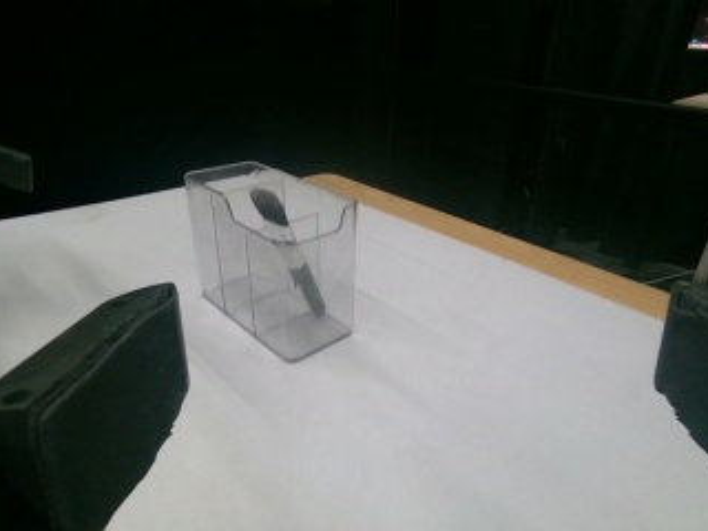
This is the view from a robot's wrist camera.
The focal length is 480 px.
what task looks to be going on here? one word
Organising
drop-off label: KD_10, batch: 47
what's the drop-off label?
The drop-off label is KD_10.
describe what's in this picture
A clear divided holder with a dark-tipped brush-like item in it stands on a white surface with a wooden edge, with dark gripper fingers at the left and right and a dark background.
Range to the organiser at x=273, y=253?
I'd estimate 29.4 centimetres.
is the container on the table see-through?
Yes, it's clear.
